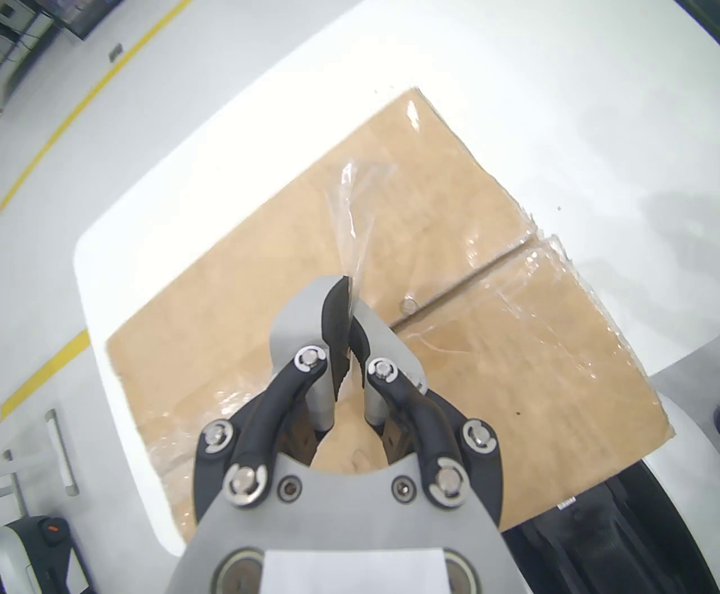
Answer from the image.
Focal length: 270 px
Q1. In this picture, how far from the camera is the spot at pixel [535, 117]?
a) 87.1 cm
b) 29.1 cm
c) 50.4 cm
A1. b)

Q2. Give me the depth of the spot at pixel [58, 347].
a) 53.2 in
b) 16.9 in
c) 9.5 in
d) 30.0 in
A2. a)

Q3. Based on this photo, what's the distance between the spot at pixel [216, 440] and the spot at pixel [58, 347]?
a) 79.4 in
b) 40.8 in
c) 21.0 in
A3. a)

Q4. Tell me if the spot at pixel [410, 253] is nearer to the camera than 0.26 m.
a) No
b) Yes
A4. b)

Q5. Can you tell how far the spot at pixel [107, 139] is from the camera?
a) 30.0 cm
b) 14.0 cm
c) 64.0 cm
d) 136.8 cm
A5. d)

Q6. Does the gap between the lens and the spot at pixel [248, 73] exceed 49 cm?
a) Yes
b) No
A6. a)

